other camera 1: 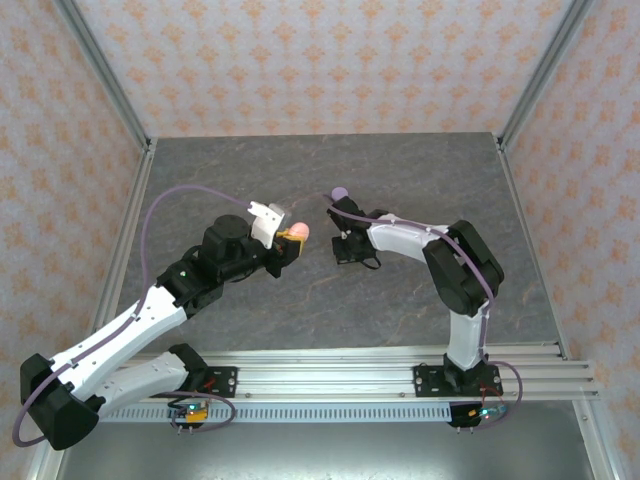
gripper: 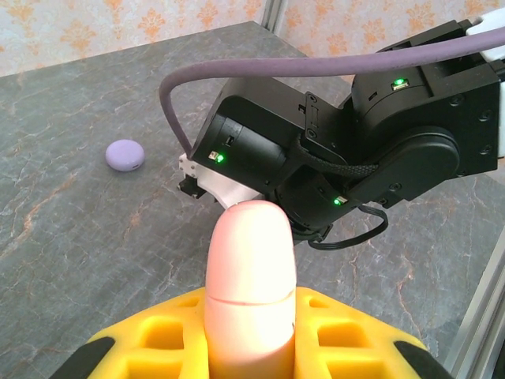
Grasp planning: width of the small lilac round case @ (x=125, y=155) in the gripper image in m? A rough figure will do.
0.05
